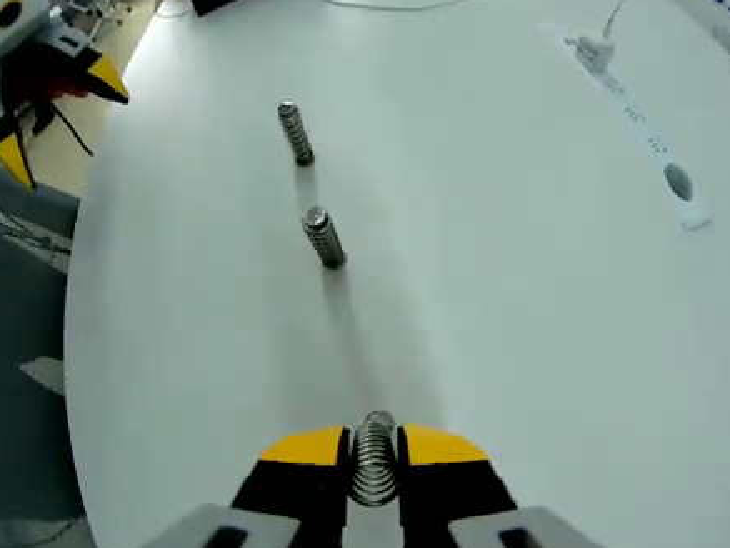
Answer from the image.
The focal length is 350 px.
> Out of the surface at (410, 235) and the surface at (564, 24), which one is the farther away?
surface at (564, 24)
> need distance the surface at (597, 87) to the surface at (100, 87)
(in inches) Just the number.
18.0
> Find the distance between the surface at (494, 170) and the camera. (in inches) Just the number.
9.6
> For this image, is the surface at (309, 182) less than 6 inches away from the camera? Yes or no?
no
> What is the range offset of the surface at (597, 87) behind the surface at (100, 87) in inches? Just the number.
3.7
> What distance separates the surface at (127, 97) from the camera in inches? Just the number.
7.5
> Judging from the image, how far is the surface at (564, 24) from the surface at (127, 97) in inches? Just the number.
19.5
